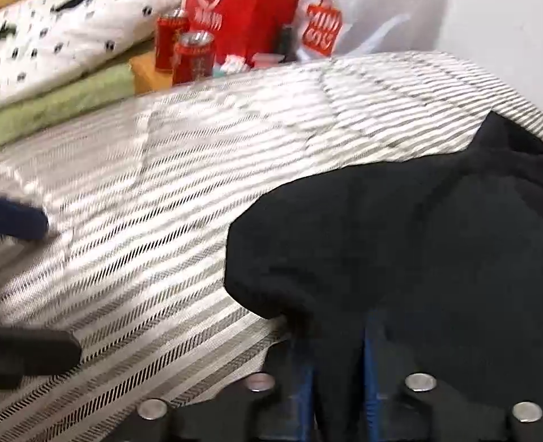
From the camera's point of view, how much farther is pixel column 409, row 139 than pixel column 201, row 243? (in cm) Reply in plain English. The additional distance from the camera to pixel column 409, row 139, beyond pixel column 201, row 243, is 9.7 cm.
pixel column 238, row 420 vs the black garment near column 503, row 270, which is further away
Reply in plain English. Of pixel column 238, row 420 and the black garment near column 503, row 270, the camera is farther from the black garment near column 503, row 270.
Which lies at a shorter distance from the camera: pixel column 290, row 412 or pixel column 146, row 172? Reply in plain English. Of pixel column 290, row 412 and pixel column 146, row 172, nearest the camera position is pixel column 290, row 412.
